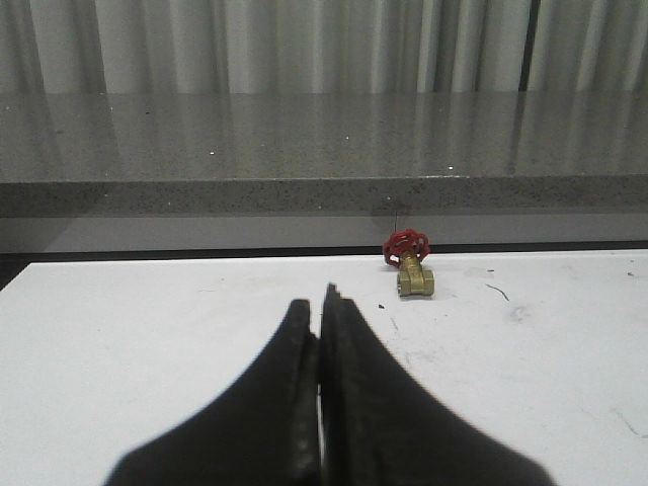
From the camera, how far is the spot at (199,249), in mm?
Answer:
593 mm.
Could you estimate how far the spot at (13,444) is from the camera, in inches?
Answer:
It's roughly 13.0 in from the lens.
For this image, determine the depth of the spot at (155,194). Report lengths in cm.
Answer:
55.7 cm, roughly.
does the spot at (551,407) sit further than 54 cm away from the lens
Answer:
no
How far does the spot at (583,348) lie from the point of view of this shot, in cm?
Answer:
Maybe 42.2 cm.
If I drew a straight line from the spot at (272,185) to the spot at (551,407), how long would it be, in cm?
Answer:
I get 34.2 cm.
